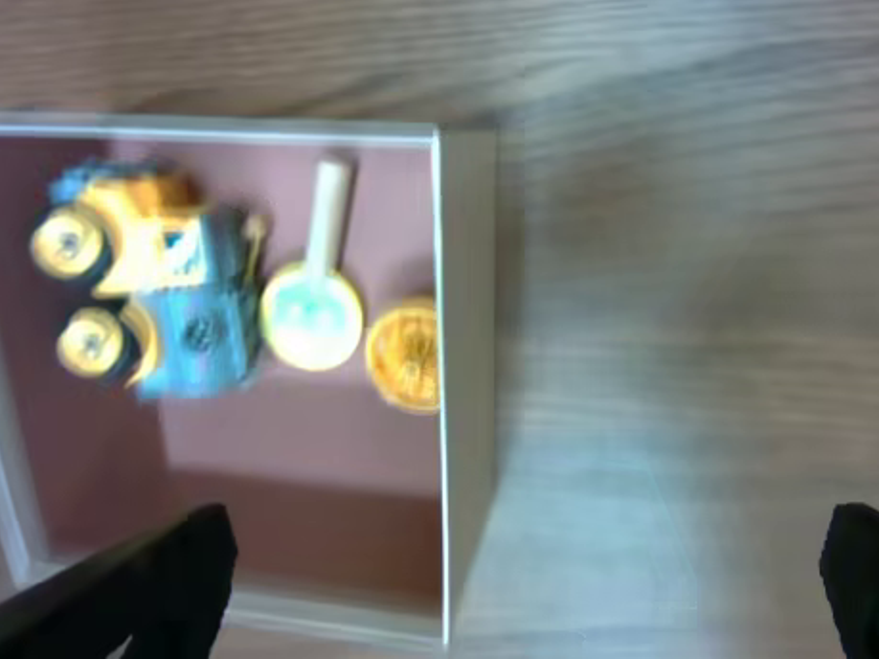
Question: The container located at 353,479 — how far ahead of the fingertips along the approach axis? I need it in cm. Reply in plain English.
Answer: The approach-axis offset between the TCP and the container located at 353,479 is 19.5 cm.

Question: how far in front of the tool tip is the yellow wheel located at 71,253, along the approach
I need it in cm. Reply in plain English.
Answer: The gripper's remaining advance to be level with the yellow wheel located at 71,253 is 15.8 cm.

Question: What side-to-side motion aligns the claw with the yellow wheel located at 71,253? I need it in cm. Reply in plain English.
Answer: Seen from the wrist camera, the yellow wheel located at 71,253 is offset from the fingertips by 17.8 cm to the left.

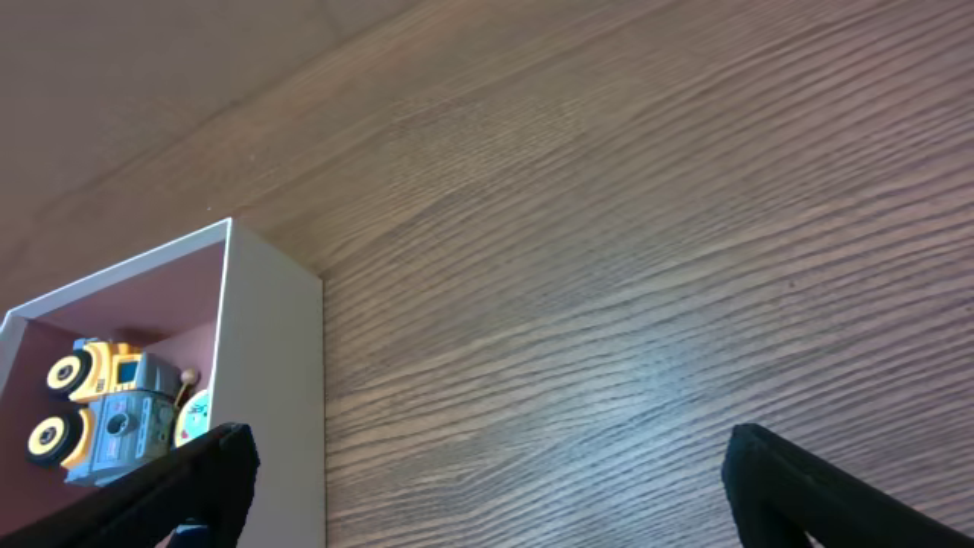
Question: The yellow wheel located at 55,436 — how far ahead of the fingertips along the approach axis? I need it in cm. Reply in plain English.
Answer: The approach-axis offset between the TCP and the yellow wheel located at 55,436 is 16.6 cm.

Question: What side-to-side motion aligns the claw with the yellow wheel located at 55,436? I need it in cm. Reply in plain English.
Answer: Seen from the wrist camera, the yellow wheel located at 55,436 is offset from the fingertips by 27.3 cm to the left.

